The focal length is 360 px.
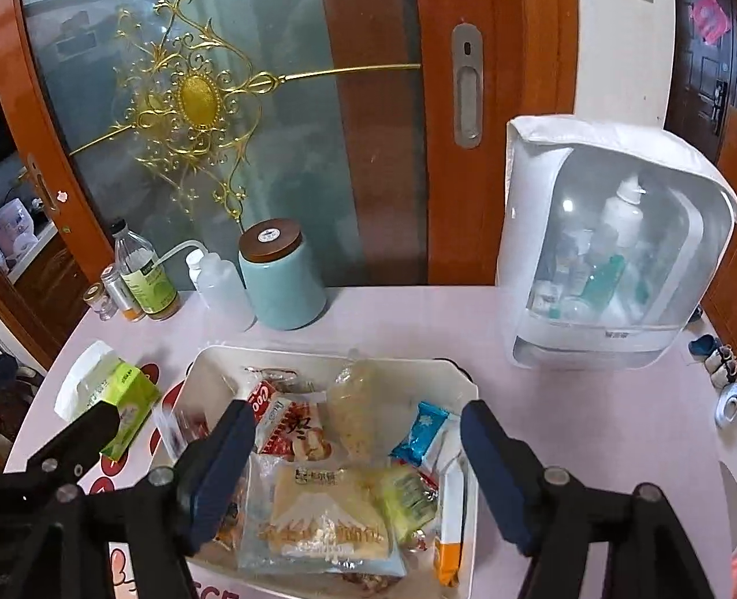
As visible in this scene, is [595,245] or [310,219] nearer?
[595,245]

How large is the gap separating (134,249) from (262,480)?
16.57 inches

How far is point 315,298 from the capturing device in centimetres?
50.5

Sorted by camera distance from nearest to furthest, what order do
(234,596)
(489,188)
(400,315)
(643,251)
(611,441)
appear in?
(234,596)
(643,251)
(611,441)
(489,188)
(400,315)

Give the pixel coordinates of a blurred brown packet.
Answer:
(174, 430)

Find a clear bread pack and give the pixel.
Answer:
(322,519)

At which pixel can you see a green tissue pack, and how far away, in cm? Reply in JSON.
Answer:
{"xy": [116, 395], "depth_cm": 36.9}

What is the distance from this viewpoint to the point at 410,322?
0.506 m

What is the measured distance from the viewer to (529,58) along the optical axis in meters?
0.304

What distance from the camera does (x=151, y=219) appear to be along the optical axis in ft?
1.813

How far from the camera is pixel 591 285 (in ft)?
1.099

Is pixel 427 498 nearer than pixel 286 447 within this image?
Yes

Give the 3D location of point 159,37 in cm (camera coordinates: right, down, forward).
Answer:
(-27.8, -36.0, 31.4)

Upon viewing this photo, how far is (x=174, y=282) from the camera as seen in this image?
609mm

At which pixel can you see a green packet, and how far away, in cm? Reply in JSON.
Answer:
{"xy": [406, 494], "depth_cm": 29.4}

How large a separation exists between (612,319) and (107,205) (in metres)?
0.811

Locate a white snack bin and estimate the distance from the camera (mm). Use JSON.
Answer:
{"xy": [464, 519], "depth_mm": 260}

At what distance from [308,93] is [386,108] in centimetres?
10.2

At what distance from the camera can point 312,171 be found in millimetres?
483

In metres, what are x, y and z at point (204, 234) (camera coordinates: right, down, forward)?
(-0.293, -0.119, 0.579)

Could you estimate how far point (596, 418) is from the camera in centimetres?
35.9

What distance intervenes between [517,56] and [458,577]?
0.530 meters
